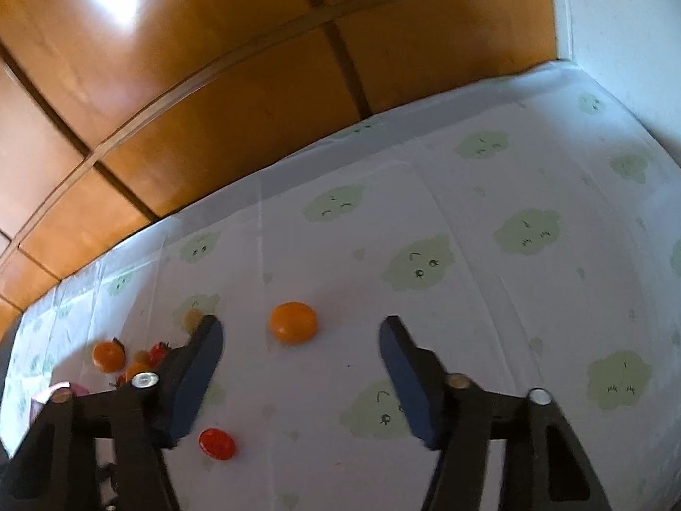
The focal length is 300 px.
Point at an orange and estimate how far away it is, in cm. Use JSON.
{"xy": [291, 322], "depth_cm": 23.1}
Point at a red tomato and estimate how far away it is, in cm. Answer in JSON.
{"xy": [217, 443], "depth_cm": 19.5}
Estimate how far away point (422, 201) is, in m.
0.275
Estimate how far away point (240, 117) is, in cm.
37.3
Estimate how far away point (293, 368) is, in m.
0.232
